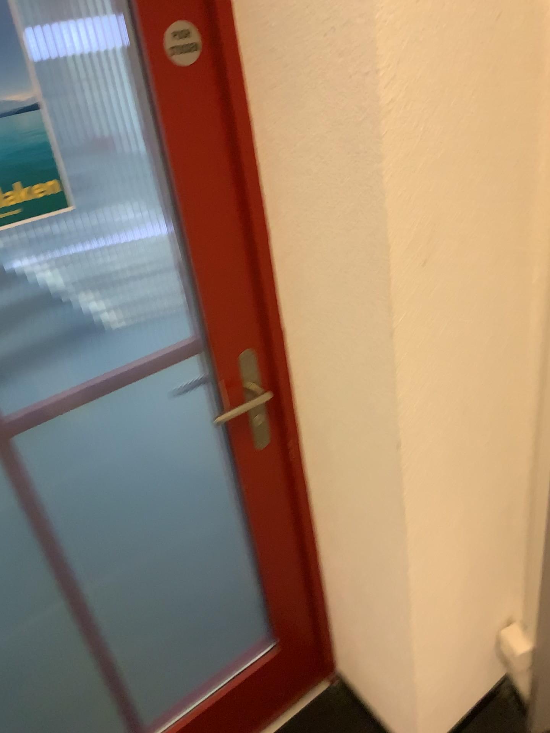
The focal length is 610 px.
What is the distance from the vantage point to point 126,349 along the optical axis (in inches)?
58.9

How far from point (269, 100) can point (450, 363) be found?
50 centimetres

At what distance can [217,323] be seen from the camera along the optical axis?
43.0 inches

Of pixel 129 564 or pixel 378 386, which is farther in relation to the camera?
pixel 129 564

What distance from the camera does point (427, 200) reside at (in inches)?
32.8

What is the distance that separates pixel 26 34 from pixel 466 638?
144cm

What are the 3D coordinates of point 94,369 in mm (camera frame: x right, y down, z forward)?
(-403, 24, 1370)

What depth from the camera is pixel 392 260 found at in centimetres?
83

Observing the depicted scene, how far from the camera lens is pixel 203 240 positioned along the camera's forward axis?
1.02m

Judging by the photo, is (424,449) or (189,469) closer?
(424,449)

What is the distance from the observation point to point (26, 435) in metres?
1.02

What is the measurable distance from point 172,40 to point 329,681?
62.0 inches

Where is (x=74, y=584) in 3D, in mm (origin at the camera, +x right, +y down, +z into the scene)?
(-377, 427, 1152)

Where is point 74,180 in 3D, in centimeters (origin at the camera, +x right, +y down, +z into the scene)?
(-30, -27, 92)

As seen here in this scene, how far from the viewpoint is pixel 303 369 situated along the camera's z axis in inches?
45.0

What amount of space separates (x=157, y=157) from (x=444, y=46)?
0.46 metres

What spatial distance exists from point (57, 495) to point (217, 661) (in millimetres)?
659

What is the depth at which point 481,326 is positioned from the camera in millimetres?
1019

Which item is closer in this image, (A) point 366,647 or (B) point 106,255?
(A) point 366,647

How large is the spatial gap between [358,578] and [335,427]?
40 cm

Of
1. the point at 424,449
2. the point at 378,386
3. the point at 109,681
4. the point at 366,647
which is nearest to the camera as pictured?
the point at 378,386

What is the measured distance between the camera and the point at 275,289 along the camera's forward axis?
3.65 ft

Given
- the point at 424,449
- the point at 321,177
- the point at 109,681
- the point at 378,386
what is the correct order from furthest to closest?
the point at 109,681 > the point at 424,449 > the point at 378,386 > the point at 321,177
